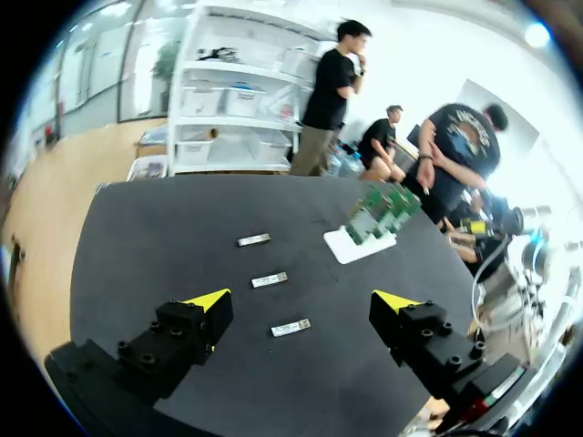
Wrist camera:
**Looking at this photo, what's the depth of the spot at pixel (285,370)? Reply in plain English.**
The spot at pixel (285,370) appears at a camera distance of 207 mm.

**Given 2000 mm, is the spot at pixel (313,91) nearer the camera than that? (yes/no)**
yes

**The spot at pixel (323,94) to the spot at pixel (336,192), how far? Reply in plain English.**
Taking depth into account, the spot at pixel (323,94) and the spot at pixel (336,192) are 889 mm apart.

**Work out whether the spot at pixel (323,94) or the spot at pixel (411,206) is the more distant one. Reply in plain English.**
Out of the spot at pixel (323,94) and the spot at pixel (411,206), the one further from the camera is the spot at pixel (323,94).

**Tell me how far into the scene the spot at pixel (238,82) sits, measured from the camera. Reply in plain English.**
The range from the camera to the spot at pixel (238,82) is 1278 mm.

**Estimate the camera's range to the spot at pixel (244,100). Reply in plain English.**
The camera sees the spot at pixel (244,100) at a depth of 1144 mm.

**What's the distance to the spot at pixel (336,192) from the camera position? Reply in plain English.**
The estimated depth of the spot at pixel (336,192) from the camera is 576 mm.

**Estimate the real-world distance between the spot at pixel (411,206) and the spot at pixel (285,370). Reply in plain English.**
distance from the spot at pixel (411,206) to the spot at pixel (285,370) is roughly 431 mm

